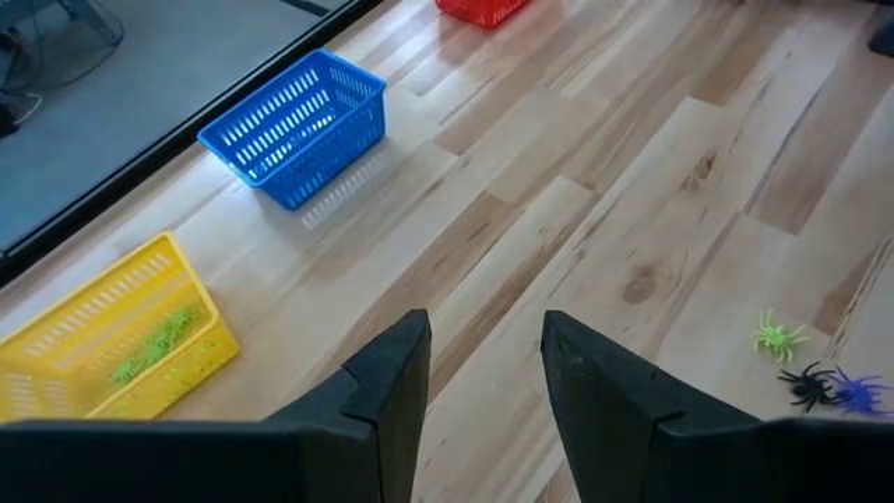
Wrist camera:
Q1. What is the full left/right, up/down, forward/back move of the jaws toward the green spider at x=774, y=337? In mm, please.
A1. right 200; down 94; forward 159

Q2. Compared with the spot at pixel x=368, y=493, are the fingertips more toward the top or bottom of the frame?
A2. top

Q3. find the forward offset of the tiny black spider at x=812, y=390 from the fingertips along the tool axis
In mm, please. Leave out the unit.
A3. 131

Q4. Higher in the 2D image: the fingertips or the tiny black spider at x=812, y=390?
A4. the fingertips

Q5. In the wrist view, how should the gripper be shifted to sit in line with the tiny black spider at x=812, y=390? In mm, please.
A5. right 209; down 114

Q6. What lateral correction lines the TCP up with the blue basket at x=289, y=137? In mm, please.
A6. left 182

